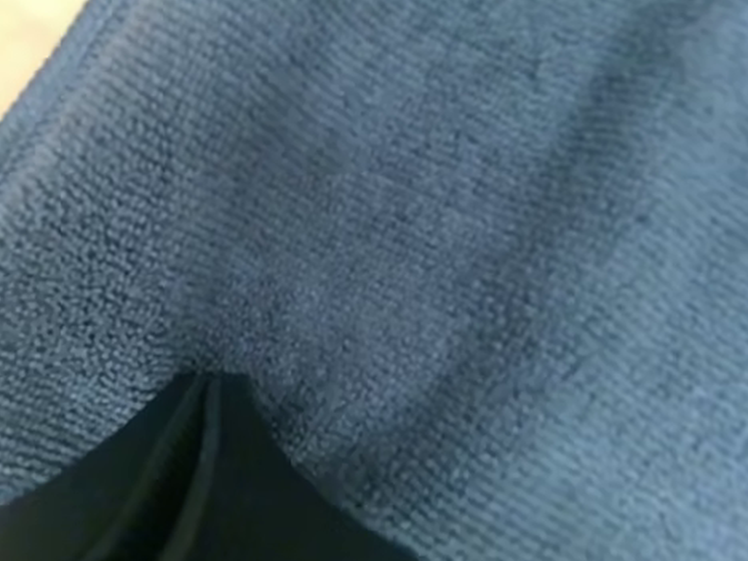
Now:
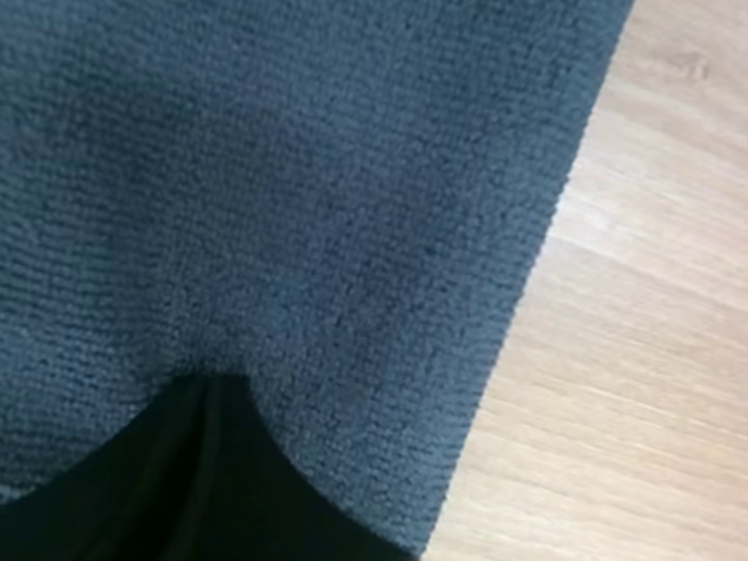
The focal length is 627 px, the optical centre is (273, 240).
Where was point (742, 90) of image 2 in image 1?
out of view
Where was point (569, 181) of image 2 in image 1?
out of view
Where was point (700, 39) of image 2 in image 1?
out of view
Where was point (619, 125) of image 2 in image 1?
out of view
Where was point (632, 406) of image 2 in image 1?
out of view
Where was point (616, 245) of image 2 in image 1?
out of view
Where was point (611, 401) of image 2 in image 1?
out of view
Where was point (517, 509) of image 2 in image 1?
out of view
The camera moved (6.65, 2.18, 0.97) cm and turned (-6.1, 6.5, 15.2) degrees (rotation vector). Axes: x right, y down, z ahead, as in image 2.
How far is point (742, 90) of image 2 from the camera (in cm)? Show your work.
Same point in image 1: out of view, so can't triangulate
Depth by eye ≈ 12.6 cm
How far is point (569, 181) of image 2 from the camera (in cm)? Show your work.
Same point in image 1: out of view, so can't triangulate
Depth by eye ≈ 12.4 cm
